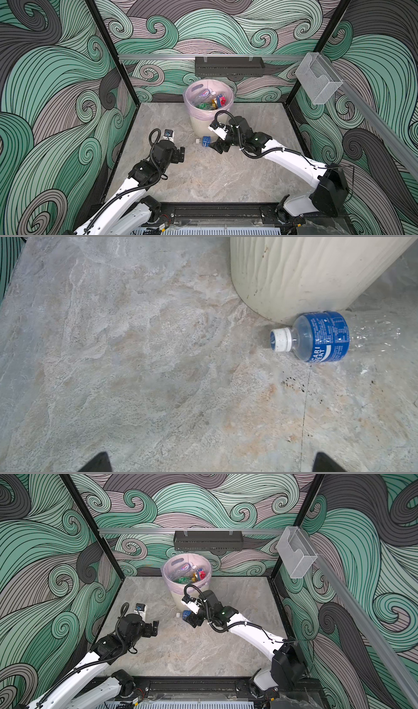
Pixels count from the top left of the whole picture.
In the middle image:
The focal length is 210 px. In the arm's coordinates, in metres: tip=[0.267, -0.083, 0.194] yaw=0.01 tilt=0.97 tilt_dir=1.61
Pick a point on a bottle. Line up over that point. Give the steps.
Bottle: at (335, 336)
Going straight down, the gripper lands at: (215, 464)
Gap right in the picture ≈ 0.151 m
Gap up in the picture ≈ 0.128 m
Picture right, in the arm's axes = (cos(yaw), sin(yaw)) = (cos(0.01), sin(0.01)) = (1.000, 0.010)
Picture up, in the arm's axes = (-sin(yaw), cos(yaw)) = (-0.010, 1.000)
Move = gap right × picture right + gap up × picture up = 0.151 × (1.000, 0.010) + 0.128 × (-0.010, 1.000) = (0.150, 0.130) m
Goal = tip + move = (0.267, -0.083) + (0.150, 0.130) = (0.417, 0.047) m
Distance to move = √(0.150² + 0.130²) = 0.198 m
Lined up to begin with (within 0.02 m)? 0.198 ≥ 0.02, so no
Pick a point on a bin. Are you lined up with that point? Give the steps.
Bin: at (306, 244)
Going straight down, the gripper lands at: (215, 464)
Gap right in the picture ≈ 0.094 m
Gap up in the picture ≈ 0.176 m
Picture right, in the arm's axes = (cos(yaw), sin(yaw)) = (cos(0.01), sin(0.01)) = (1.000, 0.010)
Picture up, in the arm's axes = (-sin(yaw), cos(yaw)) = (-0.010, 1.000)
Move = gap right × picture right + gap up × picture up = 0.094 × (1.000, 0.010) + 0.176 × (-0.010, 1.000) = (0.092, 0.177) m
Goal = tip + move = (0.267, -0.083) + (0.092, 0.177) = (0.359, 0.094) m
Distance to move = √(0.092² + 0.177²) = 0.199 m
Lined up (within 0.02 m)? 0.199 ≥ 0.02, so no
